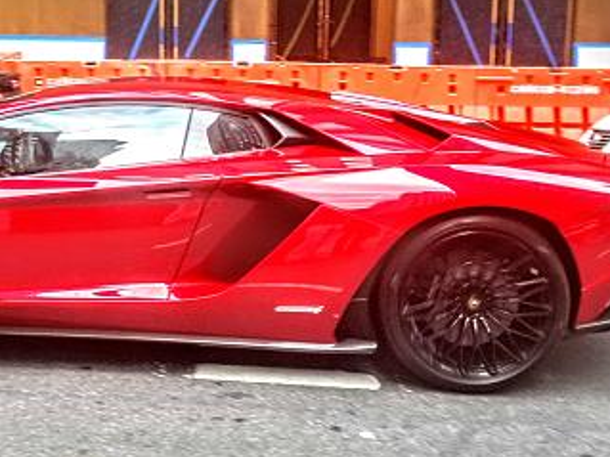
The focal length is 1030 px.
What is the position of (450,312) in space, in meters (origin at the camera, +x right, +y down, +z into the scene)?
(0.60, 0.35, 4.38)

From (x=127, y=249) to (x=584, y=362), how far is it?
219 centimetres

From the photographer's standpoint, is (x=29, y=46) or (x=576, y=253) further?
(x=29, y=46)

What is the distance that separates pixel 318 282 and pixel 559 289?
0.99 metres

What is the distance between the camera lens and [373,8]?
58.2 ft

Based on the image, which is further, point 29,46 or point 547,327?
point 29,46

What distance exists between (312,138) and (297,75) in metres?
7.69

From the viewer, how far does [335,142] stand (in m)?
4.44

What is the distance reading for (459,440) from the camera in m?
3.94

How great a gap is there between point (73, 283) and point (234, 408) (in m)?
0.89

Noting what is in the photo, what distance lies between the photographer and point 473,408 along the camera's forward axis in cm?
428

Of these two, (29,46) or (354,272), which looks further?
(29,46)

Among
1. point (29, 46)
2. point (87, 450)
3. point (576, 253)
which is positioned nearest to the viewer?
point (87, 450)

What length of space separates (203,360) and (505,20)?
1395 centimetres

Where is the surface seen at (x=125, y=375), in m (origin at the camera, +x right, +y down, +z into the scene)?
(-0.78, 0.64, 4.48)

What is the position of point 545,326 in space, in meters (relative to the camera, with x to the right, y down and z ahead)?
(0.99, 0.40, 4.40)

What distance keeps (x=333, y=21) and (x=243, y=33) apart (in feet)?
5.48

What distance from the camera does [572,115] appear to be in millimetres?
11575

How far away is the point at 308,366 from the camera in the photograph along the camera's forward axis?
4665 mm

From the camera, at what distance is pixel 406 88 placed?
1188 cm

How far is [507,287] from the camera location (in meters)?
4.37

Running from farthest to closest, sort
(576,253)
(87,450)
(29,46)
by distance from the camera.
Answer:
(29,46)
(576,253)
(87,450)

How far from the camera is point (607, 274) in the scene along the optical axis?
4418 millimetres
